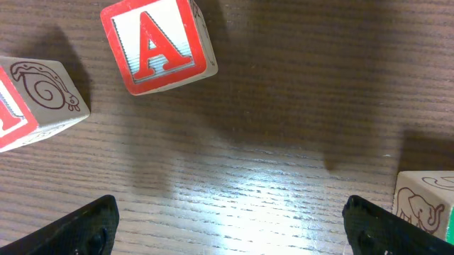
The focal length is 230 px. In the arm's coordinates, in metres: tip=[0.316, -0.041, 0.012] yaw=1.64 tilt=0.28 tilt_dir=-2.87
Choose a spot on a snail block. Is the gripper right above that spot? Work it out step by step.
Snail block: at (42, 93)
Spot straight below the gripper: (229, 185)
Offset right in the picture ≈ -0.077 m
Offset up in the picture ≈ 0.046 m
Picture right, in the arm's axes = (cos(yaw), sin(yaw)) = (cos(1.64), sin(1.64)) = (-0.069, 0.998)
Picture up, in the arm's axes = (-sin(yaw), cos(yaw)) = (-0.998, -0.069)
Move = offset right * picture right + offset up * picture up = -0.077 * (-0.069, 0.998) + 0.046 * (-0.998, -0.069) = (-0.041, -0.080) m
Target = tip + move = (0.316, -0.041) + (-0.041, -0.080) = (0.275, -0.121) m
Length of the move = sqrt((-0.041)^2 + (-0.080)^2) = 0.090 m
Lined up (within 0.02 m)? 0.090 >= 0.02, so no
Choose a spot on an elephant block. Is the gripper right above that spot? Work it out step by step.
Elephant block: at (425, 206)
Spot straight below the gripper: (229, 185)
Offset right in the picture ≈ 0.079 m
Offset up in the picture ≈ 0.005 m, ignoring height (the point only appears below the landing spot because of the viewpoint)
Picture right, in the arm's axes = (cos(yaw), sin(yaw)) = (cos(1.64), sin(1.64)) = (-0.069, 0.998)
Picture up, in the arm's axes = (-sin(yaw), cos(yaw)) = (-0.998, -0.069)
Move = offset right * picture right + offset up * picture up = 0.079 * (-0.069, 0.998) + 0.005 * (-0.998, -0.069) = (-0.010, 0.078) m
Target = tip + move = (0.316, -0.041) + (-0.010, 0.078) = (0.306, 0.037) m
Length of the move = sqrt((-0.010)^2 + 0.078^2) = 0.079 m
Lined up (within 0.02 m)? 0.079 >= 0.02, so no
